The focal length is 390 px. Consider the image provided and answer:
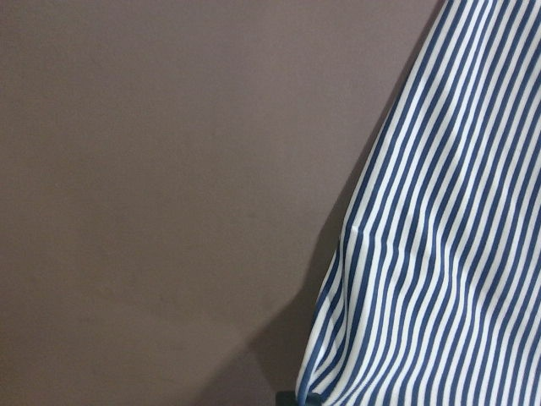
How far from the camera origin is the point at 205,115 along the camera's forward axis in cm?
19.8

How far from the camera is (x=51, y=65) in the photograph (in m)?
0.195

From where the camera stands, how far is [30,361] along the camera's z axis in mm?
187

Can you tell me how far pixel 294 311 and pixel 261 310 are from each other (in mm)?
16

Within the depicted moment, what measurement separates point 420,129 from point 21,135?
200 mm

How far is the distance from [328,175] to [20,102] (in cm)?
15.7

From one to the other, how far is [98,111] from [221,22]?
0.251ft

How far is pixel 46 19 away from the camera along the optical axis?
0.196 meters

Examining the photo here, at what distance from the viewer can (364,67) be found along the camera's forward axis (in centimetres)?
20.4

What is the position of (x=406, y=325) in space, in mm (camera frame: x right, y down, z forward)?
(66, 59, 192)

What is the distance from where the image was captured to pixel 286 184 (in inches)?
7.81

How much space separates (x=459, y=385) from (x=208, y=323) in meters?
0.127

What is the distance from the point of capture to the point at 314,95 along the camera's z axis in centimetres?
20.2

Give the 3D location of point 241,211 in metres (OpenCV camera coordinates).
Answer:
(-0.015, 0.003, 0.197)

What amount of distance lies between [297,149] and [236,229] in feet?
0.168

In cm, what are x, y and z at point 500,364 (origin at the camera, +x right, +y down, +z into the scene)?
(11.4, 8.0, 19.6)

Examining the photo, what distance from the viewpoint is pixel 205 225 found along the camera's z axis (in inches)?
7.68

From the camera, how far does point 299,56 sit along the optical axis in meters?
0.202
